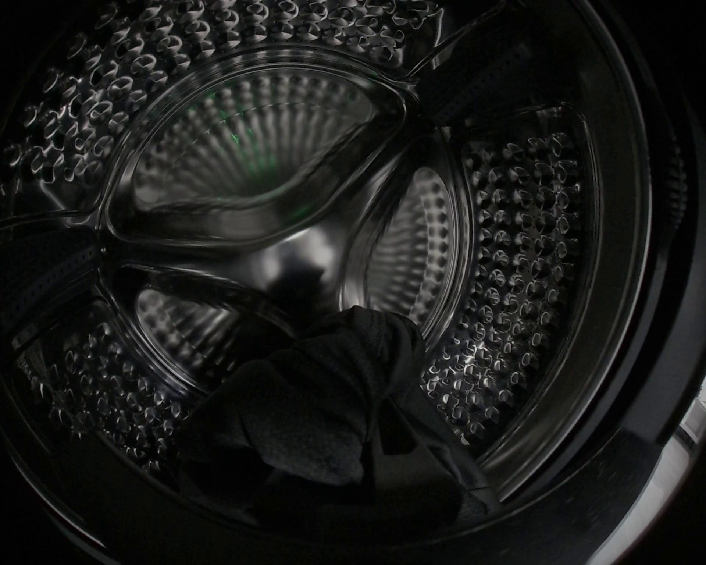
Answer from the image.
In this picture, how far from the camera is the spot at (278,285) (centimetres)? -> About 17.7 cm.
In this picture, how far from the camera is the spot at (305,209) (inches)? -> Looks like 6.6 in.
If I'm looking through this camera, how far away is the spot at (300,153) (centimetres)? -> Roughly 16.2 cm from the viewpoint.
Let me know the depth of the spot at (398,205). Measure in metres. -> About 0.217 m.
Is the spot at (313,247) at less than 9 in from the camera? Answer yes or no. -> yes
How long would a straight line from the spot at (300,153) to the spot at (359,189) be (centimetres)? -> Estimated: 6.9 cm.
